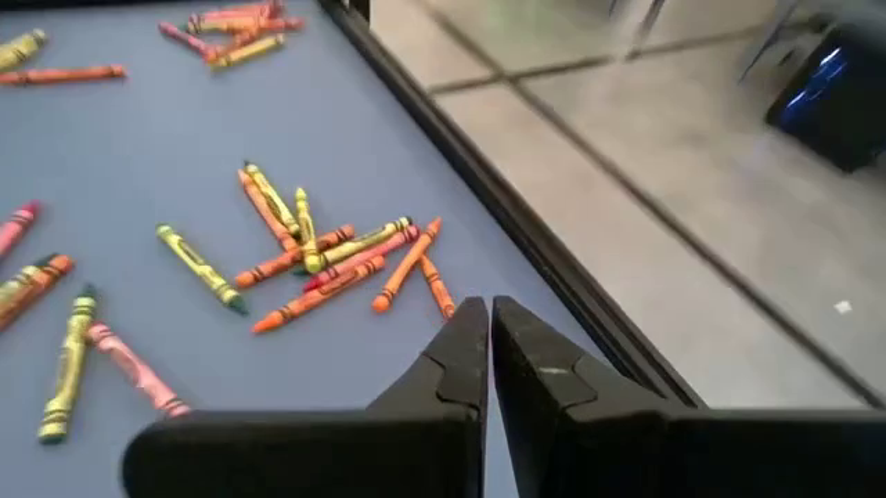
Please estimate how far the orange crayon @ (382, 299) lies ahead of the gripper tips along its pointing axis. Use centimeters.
~15.7 cm
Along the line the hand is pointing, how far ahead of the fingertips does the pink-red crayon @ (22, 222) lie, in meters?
~0.175 m
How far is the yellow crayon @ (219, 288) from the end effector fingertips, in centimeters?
~21.8 cm
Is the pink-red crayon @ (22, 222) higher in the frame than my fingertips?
Yes
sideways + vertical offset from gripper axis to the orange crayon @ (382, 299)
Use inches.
Left 1.9 in, then down 2.9 in
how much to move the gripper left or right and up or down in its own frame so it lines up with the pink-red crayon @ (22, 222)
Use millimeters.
Left 277 mm, then down 29 mm
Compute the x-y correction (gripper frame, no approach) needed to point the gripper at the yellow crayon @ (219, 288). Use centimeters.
Left 14.5 cm, then down 6.2 cm
